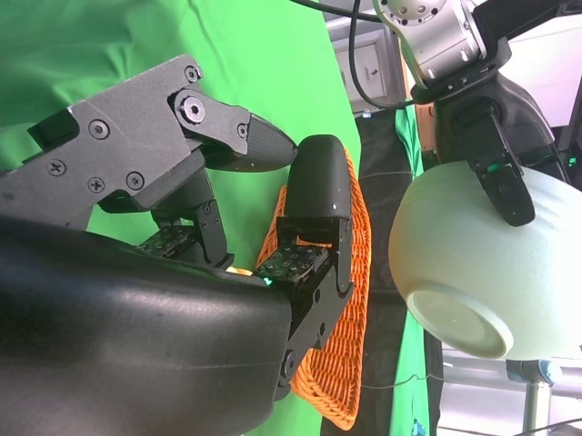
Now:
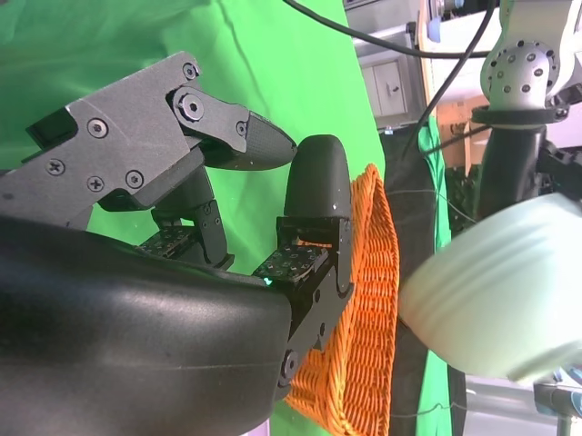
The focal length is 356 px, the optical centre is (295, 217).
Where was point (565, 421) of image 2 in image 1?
[533, 386]
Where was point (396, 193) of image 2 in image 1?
[373, 175]
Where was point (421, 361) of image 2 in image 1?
[398, 336]
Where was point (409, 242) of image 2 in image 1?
[386, 223]
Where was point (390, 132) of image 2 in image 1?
[368, 115]
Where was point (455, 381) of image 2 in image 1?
[431, 354]
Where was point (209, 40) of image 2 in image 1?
[175, 24]
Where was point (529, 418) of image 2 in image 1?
[501, 386]
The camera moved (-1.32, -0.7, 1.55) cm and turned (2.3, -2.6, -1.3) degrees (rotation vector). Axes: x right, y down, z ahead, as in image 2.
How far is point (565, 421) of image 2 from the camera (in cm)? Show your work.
Same point in image 1: (533, 386)
Lens distortion: small
Corrected for the turn = (533, 386) rotated by (-2.3, 2.6, 1.3) degrees = (558, 416)
Parallax in x = 558 - 565 = -7 px, too small to triangulate
Depth ≈ 110.7 cm
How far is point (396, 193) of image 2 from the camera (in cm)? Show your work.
Same point in image 1: (373, 175)
Lens distortion: small
Corrected for the turn = (373, 175) rotated by (-2.3, 2.6, 1.3) degrees = (391, 191)
Parallax in x = 391 - 396 = -5 px, too small to triangulate
Depth ≈ 112.5 cm
